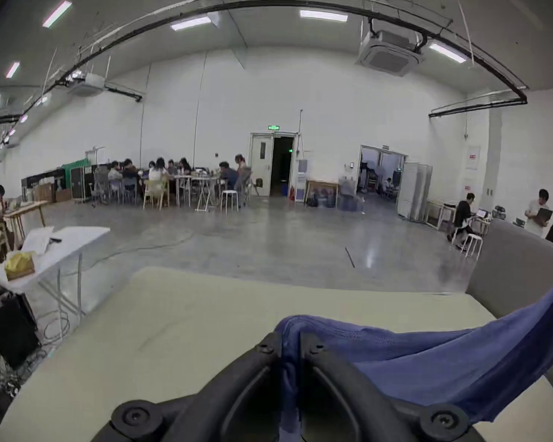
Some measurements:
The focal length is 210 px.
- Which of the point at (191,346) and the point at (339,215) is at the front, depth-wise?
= point at (191,346)
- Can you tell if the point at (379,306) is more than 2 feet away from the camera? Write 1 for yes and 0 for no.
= 1
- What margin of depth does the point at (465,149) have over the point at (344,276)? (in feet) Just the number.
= 11.4
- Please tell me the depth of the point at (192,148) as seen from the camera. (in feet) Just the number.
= 22.4
